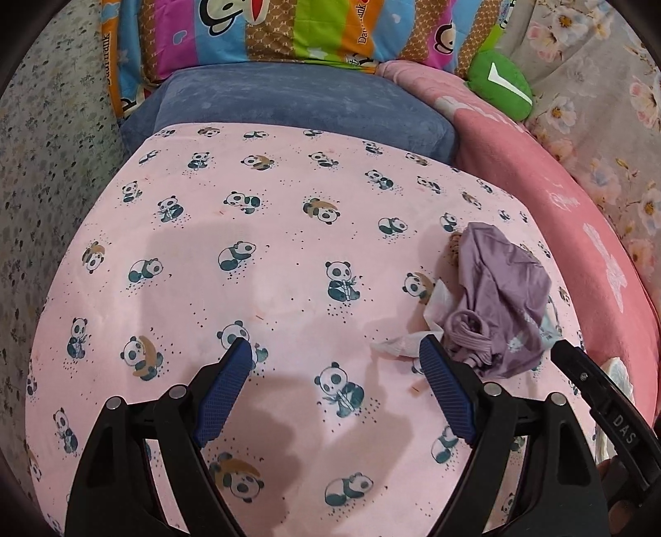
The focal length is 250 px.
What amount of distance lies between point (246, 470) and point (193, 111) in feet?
1.507

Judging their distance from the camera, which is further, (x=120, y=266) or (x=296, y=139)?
(x=296, y=139)

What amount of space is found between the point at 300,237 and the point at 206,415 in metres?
0.163

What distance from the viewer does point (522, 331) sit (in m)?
0.162

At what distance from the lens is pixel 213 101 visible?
1.048 feet

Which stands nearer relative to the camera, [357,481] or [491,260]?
[357,481]

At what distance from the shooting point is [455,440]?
0.468ft

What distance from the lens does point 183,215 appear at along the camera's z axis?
0.641ft

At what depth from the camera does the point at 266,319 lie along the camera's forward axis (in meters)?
0.165

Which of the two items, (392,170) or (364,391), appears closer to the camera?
(364,391)

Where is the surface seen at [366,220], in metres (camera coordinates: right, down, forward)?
(0.028, -0.047, 0.236)

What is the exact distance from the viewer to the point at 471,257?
0.609ft

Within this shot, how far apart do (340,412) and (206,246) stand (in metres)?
0.157

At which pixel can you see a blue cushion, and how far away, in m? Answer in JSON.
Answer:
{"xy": [289, 103], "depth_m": 0.362}

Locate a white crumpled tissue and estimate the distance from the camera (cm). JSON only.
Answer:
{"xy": [406, 344], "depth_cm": 15.8}

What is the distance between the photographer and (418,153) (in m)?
0.547

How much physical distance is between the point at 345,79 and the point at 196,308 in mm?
695

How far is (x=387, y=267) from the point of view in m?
0.211

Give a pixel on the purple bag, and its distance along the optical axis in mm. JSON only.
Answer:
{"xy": [500, 298], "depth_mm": 178}

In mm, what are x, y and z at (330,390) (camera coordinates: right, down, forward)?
(-4, 76, 149)
